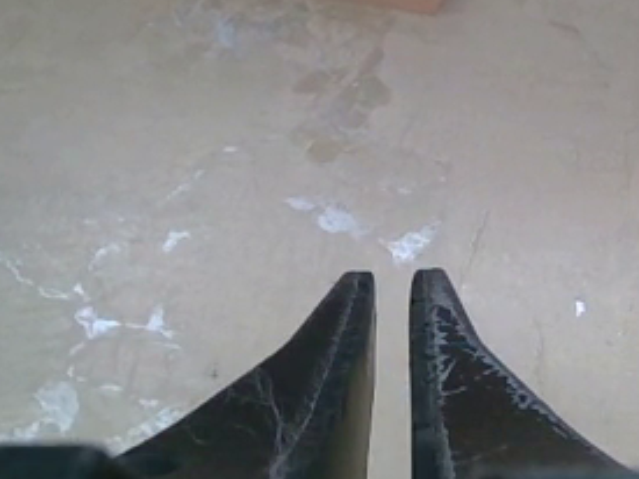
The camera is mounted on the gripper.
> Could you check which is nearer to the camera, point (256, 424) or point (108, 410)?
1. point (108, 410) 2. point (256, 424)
2
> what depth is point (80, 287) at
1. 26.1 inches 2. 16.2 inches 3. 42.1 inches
2
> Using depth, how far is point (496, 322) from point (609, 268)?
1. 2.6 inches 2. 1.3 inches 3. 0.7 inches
1
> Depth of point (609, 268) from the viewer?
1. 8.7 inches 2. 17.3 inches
2
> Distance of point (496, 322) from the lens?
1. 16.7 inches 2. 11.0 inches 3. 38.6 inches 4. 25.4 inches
1
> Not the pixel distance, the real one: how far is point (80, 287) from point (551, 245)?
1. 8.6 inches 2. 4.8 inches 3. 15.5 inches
1
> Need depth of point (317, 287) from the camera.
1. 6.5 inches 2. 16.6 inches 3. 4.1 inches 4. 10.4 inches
2
